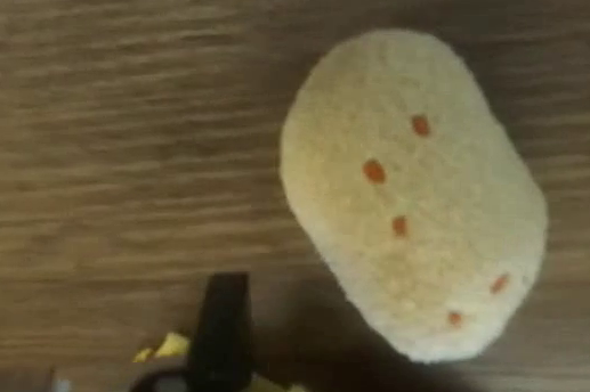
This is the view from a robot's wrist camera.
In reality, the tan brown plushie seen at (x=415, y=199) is 4 cm wide.
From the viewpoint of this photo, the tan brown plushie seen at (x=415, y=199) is 14 cm away.
